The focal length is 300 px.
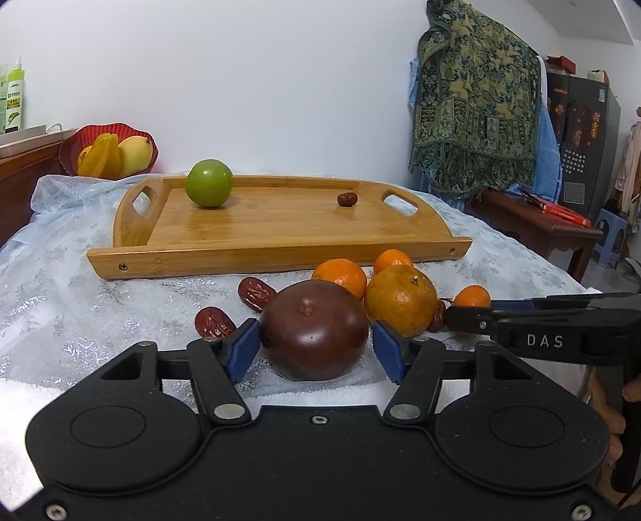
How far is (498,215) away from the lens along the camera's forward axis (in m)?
0.712

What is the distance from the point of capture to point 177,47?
531 millimetres

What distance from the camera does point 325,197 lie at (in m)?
0.445

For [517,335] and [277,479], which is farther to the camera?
[517,335]

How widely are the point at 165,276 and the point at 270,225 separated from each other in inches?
5.35

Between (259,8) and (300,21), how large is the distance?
111 millimetres

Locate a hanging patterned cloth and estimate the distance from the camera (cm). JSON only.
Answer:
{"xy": [477, 100], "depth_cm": 74.4}

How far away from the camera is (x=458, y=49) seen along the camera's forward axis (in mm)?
660

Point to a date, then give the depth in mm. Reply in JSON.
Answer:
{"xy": [347, 199], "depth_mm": 410}

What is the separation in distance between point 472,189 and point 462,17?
0.562m

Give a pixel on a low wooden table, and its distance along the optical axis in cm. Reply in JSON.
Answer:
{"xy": [533, 225], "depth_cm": 60.1}

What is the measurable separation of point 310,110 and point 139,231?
1.988 ft

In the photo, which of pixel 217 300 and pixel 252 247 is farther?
pixel 252 247

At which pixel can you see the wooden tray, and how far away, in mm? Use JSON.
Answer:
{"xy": [281, 257], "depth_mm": 242}

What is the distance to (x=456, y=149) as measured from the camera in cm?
73.2

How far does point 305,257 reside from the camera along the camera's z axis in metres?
0.251

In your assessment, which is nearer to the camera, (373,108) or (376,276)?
(376,276)

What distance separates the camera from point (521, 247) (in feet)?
1.451

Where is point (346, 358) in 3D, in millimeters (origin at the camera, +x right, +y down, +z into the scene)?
(14, 53, 141)

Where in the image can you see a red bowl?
(72, 140)

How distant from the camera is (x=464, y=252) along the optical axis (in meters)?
0.319

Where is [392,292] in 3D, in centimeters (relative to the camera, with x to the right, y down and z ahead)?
(4.8, 2.6, 19.2)

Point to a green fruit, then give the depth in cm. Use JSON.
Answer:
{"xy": [209, 183], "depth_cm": 32.5}
